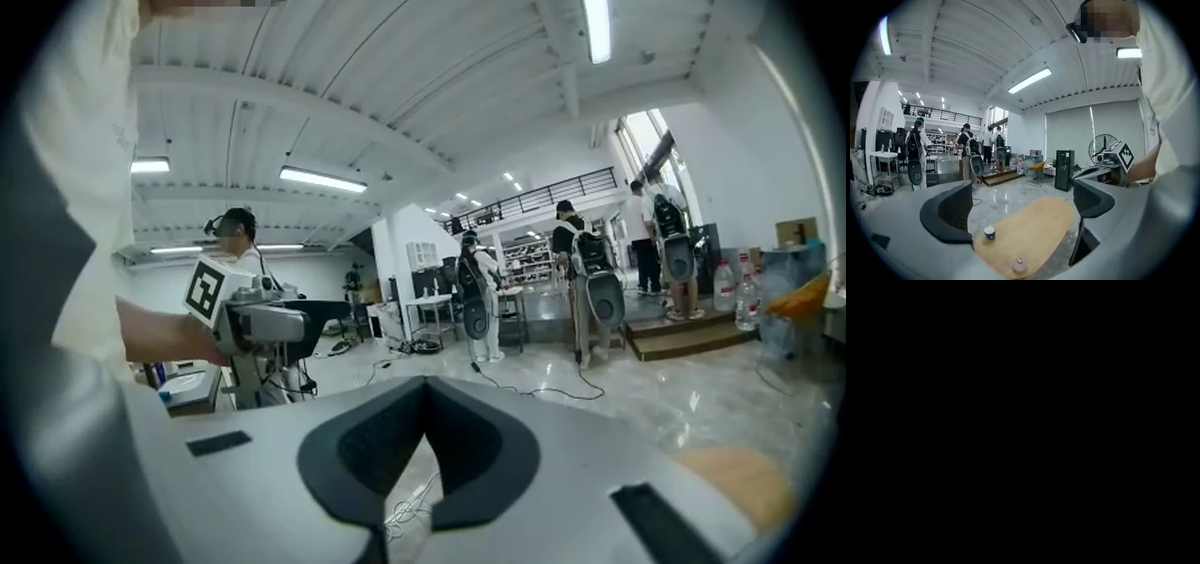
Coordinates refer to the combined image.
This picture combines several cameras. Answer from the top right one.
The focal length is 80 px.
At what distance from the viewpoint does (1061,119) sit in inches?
119.37

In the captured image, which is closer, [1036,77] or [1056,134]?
[1036,77]

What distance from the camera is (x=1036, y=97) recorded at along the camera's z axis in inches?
112.83

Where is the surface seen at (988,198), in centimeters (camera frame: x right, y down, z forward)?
(-83.8, 131.1, 147.3)

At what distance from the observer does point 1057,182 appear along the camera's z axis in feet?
6.56

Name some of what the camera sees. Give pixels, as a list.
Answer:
- cup (989, 232)
- small container (1018, 266)

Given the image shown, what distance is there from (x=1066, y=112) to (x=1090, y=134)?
1221 millimetres

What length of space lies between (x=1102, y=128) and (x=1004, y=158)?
3.44 meters

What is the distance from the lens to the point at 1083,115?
2514 millimetres

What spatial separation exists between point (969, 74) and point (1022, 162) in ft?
10.91

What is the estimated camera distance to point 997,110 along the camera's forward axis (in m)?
6.16

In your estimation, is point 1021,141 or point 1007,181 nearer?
point 1007,181

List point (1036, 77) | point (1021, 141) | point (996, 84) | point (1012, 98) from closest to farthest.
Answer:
point (1036, 77) < point (996, 84) < point (1012, 98) < point (1021, 141)

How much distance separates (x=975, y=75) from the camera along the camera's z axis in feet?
5.42

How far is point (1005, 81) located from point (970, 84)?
3.859 feet

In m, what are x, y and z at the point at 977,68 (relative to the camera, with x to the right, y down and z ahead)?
(-1.181, -1.702, 1.459)

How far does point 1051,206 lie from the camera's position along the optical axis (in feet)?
2.60

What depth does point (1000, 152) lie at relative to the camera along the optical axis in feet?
8.89
